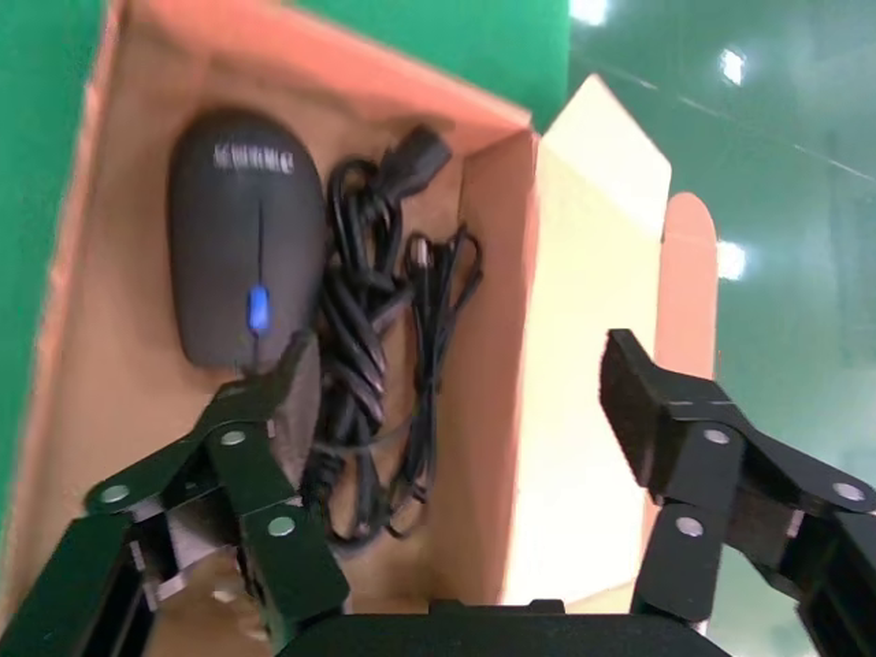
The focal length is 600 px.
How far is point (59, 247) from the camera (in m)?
0.213
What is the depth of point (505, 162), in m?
0.295
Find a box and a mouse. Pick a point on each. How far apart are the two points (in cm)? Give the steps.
Box: pixel (505, 560), depth ~ 27.4 cm
Mouse: pixel (247, 205), depth ~ 22.7 cm
Offset across the image ~ 18.6 cm
Depth offset = 27.4 - 22.7 = 4.7 cm
Straight-line distance = sqrt(offset across the image**2 + depth offset**2) = sqrt(18.6**2 + 4.7**2) = 19.2 cm
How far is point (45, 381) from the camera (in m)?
0.207
